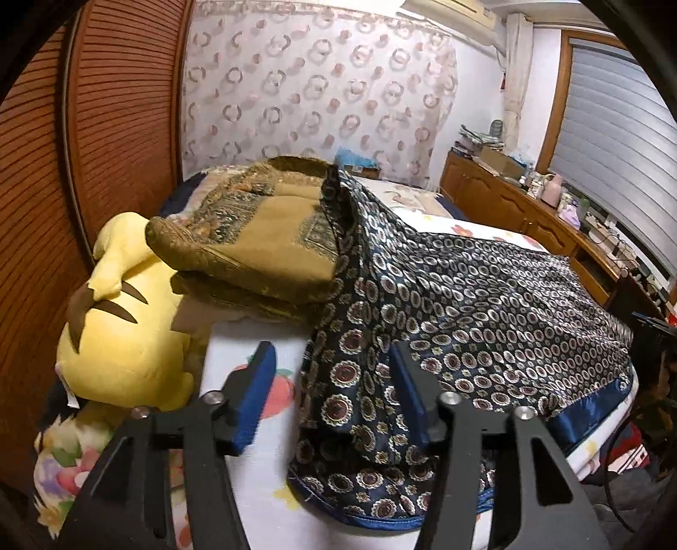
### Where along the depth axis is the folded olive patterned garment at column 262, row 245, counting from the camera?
around 18.8 cm

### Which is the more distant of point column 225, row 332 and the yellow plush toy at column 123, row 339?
the yellow plush toy at column 123, row 339

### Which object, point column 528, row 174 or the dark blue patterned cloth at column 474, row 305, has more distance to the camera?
point column 528, row 174

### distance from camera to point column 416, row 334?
around 21.4 cm

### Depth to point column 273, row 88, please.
around 147.5 cm

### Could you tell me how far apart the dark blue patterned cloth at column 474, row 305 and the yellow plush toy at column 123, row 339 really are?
around 43.2 cm

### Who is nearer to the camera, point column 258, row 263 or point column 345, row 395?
point column 345, row 395

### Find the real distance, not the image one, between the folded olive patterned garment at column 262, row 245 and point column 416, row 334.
around 14.5 cm

